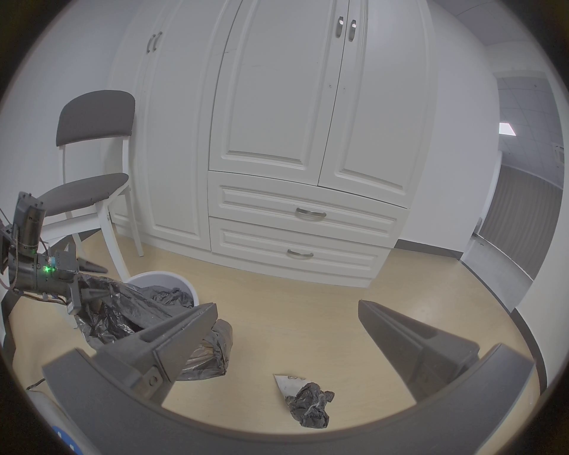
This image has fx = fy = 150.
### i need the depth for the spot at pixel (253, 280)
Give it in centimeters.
approx. 67.6cm

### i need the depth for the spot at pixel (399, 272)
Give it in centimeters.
approx. 88.8cm

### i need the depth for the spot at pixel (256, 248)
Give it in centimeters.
approx. 64.7cm

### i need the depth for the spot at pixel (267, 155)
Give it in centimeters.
approx. 48.4cm

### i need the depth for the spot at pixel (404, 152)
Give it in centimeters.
approx. 43.0cm

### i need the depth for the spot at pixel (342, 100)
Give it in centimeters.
approx. 38.5cm

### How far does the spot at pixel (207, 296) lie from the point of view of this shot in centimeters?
approx. 54.1cm

